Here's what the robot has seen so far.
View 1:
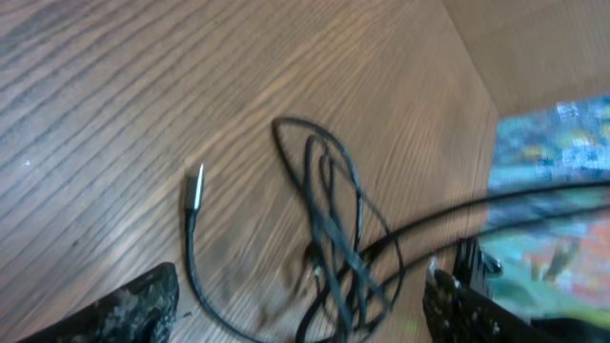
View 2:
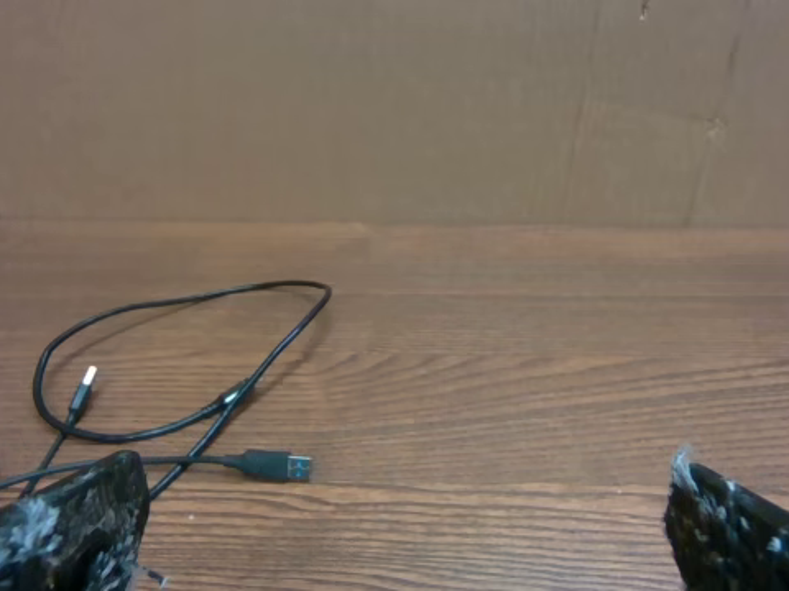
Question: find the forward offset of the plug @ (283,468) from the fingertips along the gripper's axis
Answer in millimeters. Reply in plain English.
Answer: Close to 156 millimetres.

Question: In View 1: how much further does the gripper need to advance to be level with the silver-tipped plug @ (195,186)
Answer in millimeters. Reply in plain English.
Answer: 122 millimetres in the pointing direction.

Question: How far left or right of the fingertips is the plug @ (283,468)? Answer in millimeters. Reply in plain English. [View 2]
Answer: That's 74 millimetres left.

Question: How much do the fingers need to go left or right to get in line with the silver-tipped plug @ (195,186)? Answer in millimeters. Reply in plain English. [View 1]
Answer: Just about 78 millimetres left.

